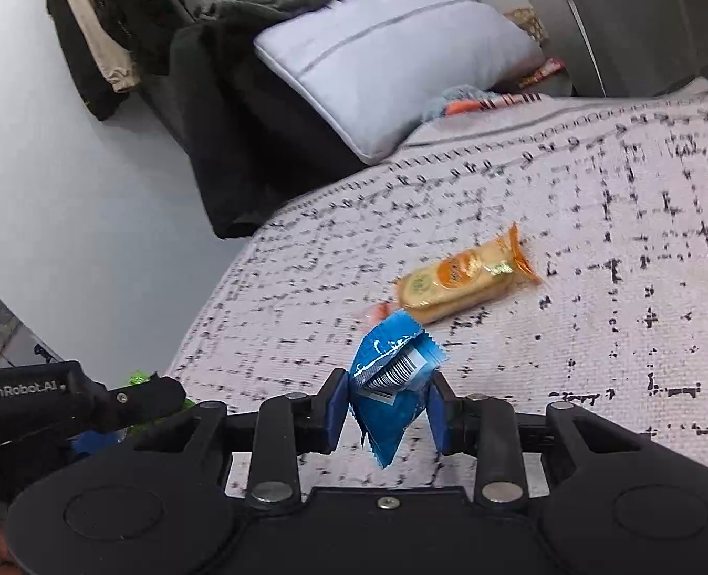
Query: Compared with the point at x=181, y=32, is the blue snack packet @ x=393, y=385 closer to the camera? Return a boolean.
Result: True
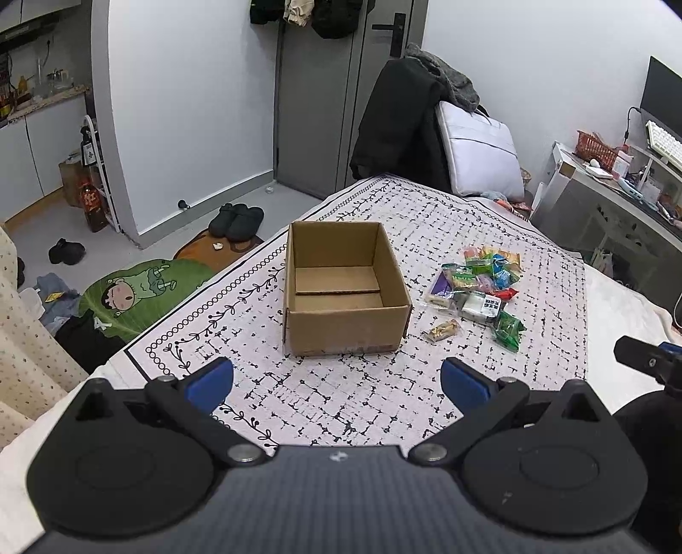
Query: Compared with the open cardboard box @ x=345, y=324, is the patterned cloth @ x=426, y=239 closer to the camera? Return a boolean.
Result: False
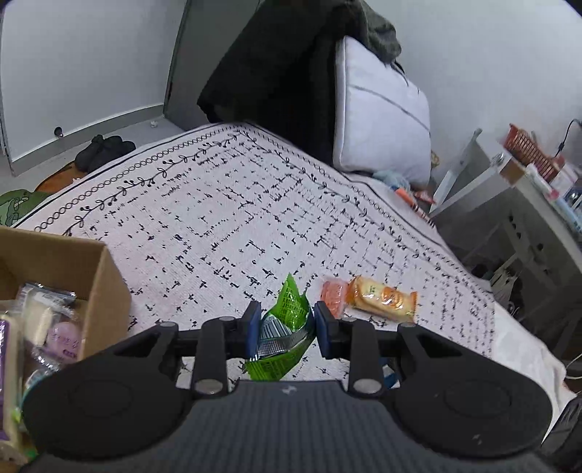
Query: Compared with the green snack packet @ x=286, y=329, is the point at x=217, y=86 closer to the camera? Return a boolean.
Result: False
